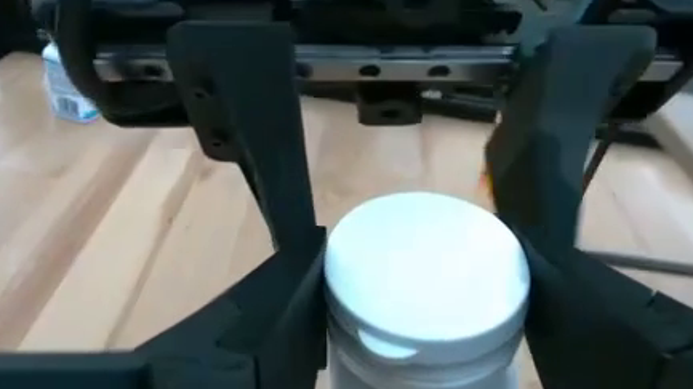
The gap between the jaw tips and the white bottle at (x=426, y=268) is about 1.5 centimeters.
